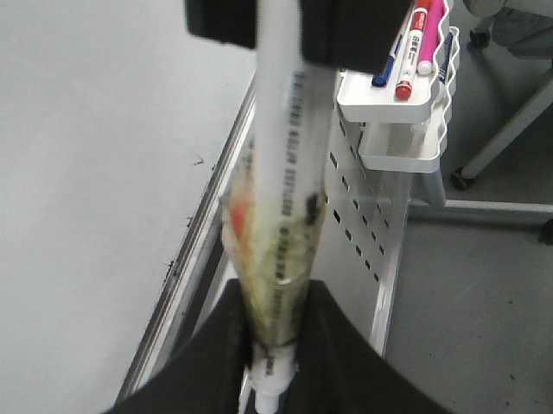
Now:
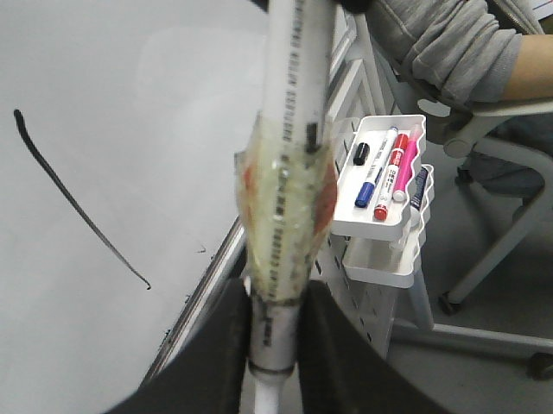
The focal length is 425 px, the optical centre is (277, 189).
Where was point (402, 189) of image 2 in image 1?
[428, 59]
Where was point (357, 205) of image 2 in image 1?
[374, 84]
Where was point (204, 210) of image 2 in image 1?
[194, 110]
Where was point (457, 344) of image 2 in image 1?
[469, 218]
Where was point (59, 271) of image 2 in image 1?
[0, 217]
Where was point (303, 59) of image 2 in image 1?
moved
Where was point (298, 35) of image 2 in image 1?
moved
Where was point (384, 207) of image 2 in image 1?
[408, 83]
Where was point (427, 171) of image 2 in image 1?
[452, 35]
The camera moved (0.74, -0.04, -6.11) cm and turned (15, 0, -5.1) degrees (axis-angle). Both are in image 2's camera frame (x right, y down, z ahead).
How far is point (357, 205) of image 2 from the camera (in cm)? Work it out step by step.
Match in image 1: (374, 84)
Lens distortion: small
Corrected for the turn = (374, 84) rotated by (-15, 0, 5.1) degrees = (375, 206)
Shift in x = 375 - 357 = 18 px
Pixels from centre = 375 - 277 = 98 px
Depth = (focal length * move right - pixels from centre * move ahead) / shift = (425 * 0.74 - 98 * (-6.11)) / 18 = (314.5 - (-598.78)) / 18 = 913.28 / 18 = 50.7 cm
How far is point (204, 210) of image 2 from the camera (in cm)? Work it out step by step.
Match in image 1: (194, 110)
Lens distortion: small
Corrected for the turn = (194, 110) rotated by (-15, 0, 5.1) degrees = (198, 215)
Shift in x = 198 - 204 = -6 px, too small to triangulate
Depth by eye ~ 28.3 cm
